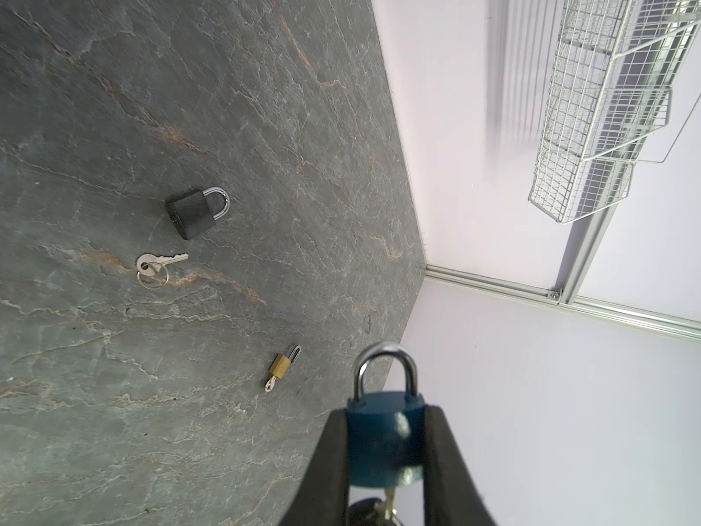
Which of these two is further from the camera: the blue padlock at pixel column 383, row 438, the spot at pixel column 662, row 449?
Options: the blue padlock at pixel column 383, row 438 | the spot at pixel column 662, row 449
the spot at pixel column 662, row 449
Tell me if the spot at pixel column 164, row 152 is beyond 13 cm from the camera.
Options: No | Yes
Yes
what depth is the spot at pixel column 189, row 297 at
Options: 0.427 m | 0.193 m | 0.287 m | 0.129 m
0.287 m
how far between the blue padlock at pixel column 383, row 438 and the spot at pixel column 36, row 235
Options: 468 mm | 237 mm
237 mm
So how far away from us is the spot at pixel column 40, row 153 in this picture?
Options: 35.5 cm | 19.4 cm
19.4 cm
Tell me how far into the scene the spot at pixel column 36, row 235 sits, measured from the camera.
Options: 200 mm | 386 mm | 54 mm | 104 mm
200 mm
